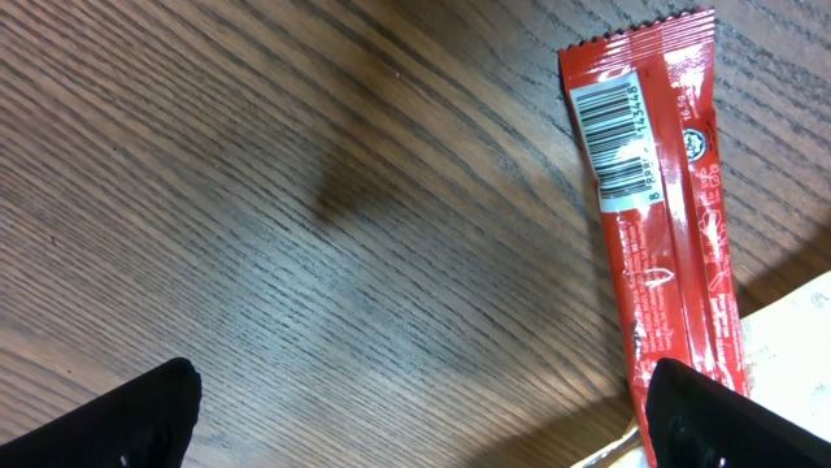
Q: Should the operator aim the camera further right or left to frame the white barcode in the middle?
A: right
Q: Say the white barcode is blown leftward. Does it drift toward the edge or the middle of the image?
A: the middle
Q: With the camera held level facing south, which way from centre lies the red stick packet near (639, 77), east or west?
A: west
